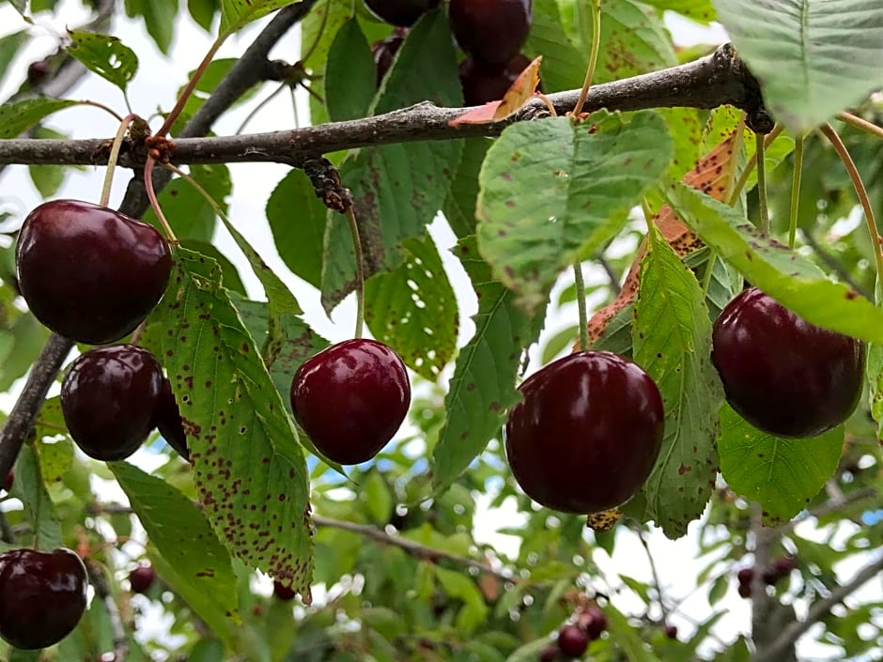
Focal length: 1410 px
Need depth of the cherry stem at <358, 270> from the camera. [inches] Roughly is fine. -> I'd estimate 10 in.
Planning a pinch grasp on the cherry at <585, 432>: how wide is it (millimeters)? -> I'd say 24 mm.
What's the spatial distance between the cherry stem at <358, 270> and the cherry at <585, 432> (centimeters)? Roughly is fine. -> It comes to 7 cm.
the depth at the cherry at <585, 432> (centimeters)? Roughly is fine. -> Looks like 20 cm.
